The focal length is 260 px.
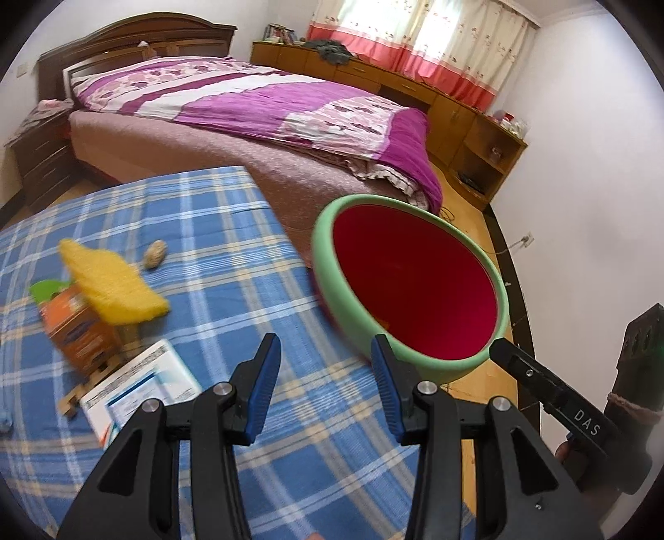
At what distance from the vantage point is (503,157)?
5.767ft

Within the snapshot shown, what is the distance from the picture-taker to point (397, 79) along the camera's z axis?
2094 mm

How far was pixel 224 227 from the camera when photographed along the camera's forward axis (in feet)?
0.863

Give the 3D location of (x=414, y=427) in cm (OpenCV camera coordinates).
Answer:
(2.6, 4.6, 6.4)

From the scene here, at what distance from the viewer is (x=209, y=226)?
257 mm

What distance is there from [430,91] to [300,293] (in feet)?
9.590

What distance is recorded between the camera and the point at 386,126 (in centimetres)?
90.4

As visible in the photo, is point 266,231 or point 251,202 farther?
point 251,202

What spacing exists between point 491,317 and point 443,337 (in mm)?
98

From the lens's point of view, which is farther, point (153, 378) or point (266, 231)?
point (266, 231)

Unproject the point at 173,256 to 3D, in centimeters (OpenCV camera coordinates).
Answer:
(-15.3, -1.8, 21.7)

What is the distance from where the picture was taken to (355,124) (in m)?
0.821

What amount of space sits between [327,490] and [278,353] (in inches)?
4.52

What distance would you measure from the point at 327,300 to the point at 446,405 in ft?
0.494

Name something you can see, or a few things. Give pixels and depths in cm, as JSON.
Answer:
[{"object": "wide bed", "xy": [257, 108], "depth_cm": 64.8}]

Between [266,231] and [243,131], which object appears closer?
[266,231]

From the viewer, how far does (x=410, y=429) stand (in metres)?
0.064

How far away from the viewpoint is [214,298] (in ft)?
0.670
